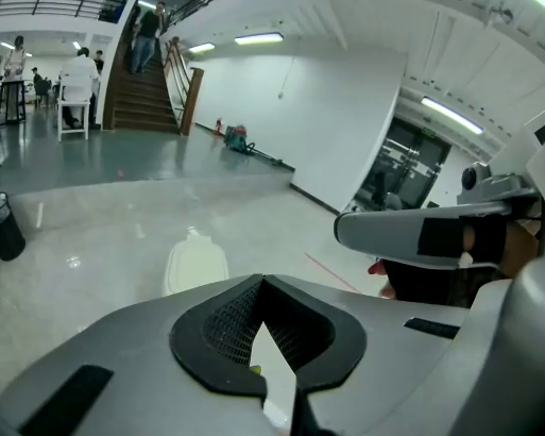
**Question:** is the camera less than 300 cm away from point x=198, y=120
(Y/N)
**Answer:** N

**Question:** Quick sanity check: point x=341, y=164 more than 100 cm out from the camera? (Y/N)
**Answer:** Y

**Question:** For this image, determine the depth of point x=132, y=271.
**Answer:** 69.9 cm

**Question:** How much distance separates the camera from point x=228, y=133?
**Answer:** 276.9 cm

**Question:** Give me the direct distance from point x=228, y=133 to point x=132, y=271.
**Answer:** 285.4 cm

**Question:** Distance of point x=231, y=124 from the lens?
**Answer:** 336.5 cm

